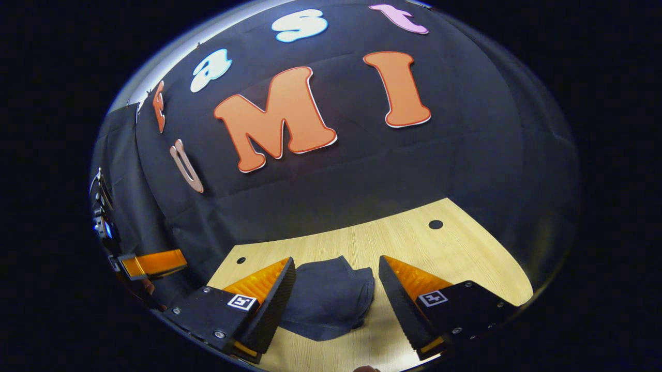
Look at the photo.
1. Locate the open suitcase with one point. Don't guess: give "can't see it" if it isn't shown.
can't see it
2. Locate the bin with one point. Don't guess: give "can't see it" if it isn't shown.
can't see it
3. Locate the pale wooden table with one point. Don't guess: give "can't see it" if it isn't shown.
(465, 248)
